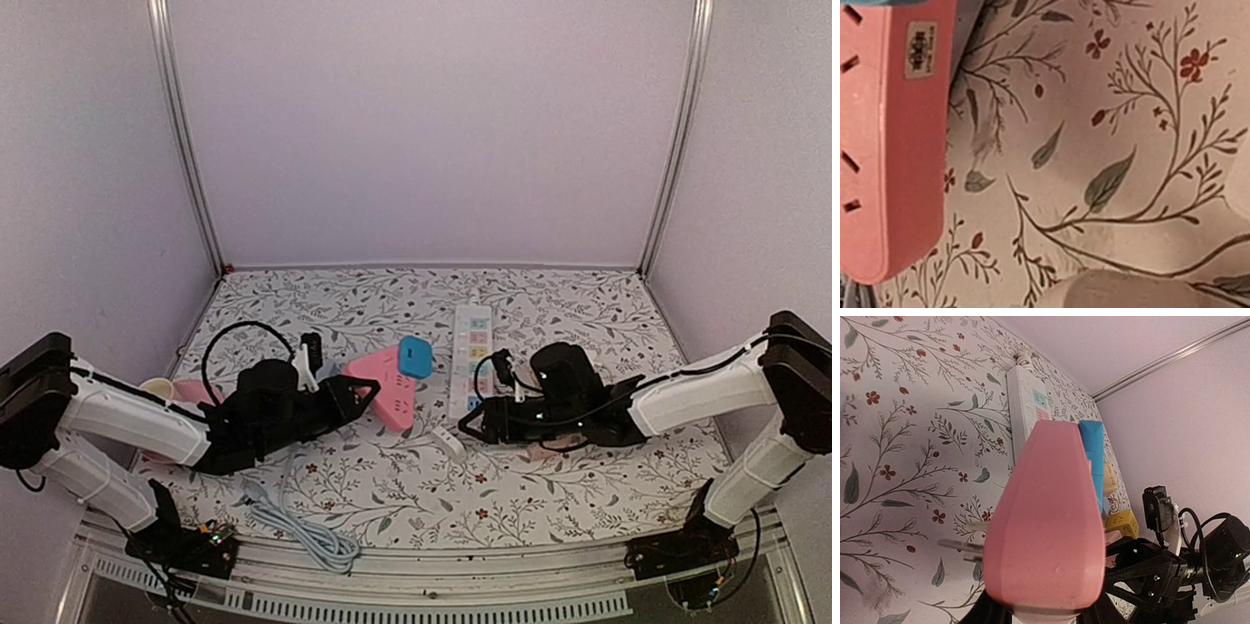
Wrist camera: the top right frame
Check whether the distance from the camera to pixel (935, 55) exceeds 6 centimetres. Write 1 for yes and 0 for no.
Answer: 1
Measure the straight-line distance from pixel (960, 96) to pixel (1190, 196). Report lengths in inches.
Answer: 7.6 inches.
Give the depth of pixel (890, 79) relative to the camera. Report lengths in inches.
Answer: 5.3 inches.
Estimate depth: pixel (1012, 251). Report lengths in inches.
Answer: 9.7 inches.
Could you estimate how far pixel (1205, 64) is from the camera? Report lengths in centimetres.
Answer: 17.9 centimetres.
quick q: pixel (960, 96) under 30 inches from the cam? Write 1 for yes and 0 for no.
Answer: 1
